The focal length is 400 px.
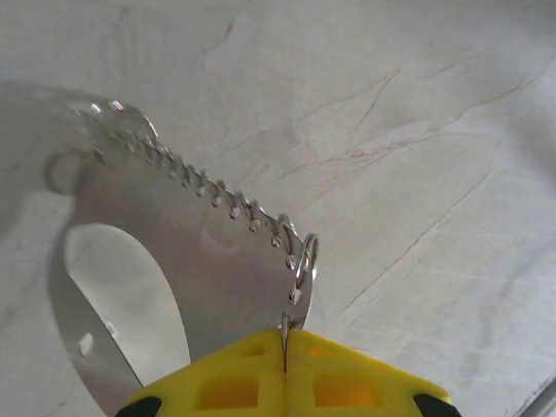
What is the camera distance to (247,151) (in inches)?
7.88

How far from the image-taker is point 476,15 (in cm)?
20.8

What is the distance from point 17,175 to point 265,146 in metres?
0.12

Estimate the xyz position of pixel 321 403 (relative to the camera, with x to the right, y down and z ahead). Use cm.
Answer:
(0.8, 3.5, 7.2)

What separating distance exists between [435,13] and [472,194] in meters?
0.10

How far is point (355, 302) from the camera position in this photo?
0.639ft

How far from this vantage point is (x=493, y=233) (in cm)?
19.8

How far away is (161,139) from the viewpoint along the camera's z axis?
0.656 ft

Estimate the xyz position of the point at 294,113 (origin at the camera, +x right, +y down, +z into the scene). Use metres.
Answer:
(0.008, -0.048, 0.202)

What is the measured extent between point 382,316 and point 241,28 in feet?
0.53

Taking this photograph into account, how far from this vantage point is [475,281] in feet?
0.64

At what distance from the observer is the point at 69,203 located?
0.645 feet

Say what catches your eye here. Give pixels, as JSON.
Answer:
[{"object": "keyring", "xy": [216, 267]}]

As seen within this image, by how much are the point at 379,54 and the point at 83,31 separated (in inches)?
6.00

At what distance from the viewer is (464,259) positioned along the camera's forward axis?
0.646 ft
